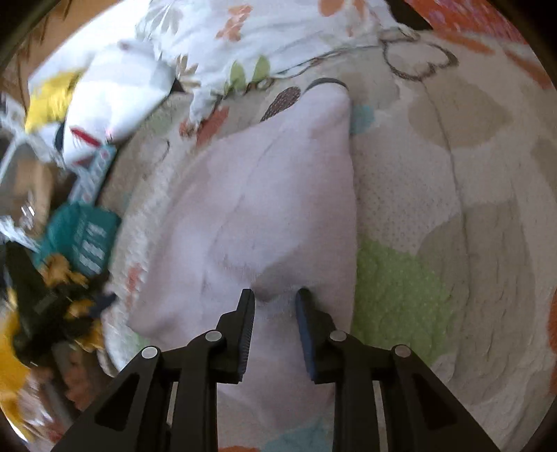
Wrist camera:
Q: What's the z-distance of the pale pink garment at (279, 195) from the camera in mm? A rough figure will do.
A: Around 138 mm.
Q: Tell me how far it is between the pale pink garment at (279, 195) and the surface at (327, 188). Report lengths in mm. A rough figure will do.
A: About 32 mm.
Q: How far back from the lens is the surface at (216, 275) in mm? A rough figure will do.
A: It's 152 mm away.
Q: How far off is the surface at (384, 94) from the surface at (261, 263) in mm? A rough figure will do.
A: ~197 mm
